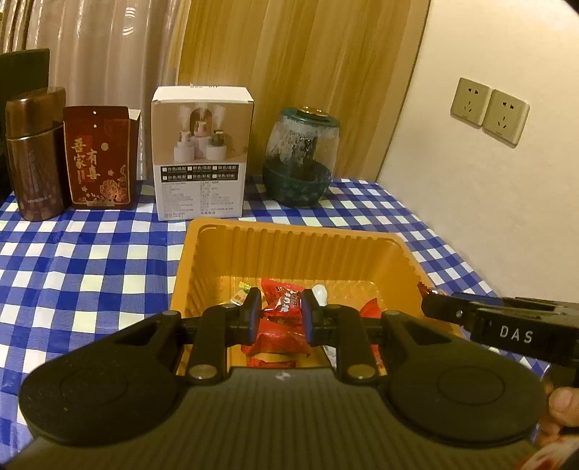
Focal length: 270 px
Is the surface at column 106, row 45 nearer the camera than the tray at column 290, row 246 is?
no
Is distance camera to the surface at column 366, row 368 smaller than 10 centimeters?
yes
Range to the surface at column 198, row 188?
37.2 centimeters, roughly.
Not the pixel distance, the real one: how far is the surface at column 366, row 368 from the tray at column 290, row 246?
Best guess: 26.0 centimeters.
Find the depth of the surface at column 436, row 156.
I'd estimate 50.7 centimeters.
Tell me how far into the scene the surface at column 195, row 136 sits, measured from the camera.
I'd say 32.5 centimeters.
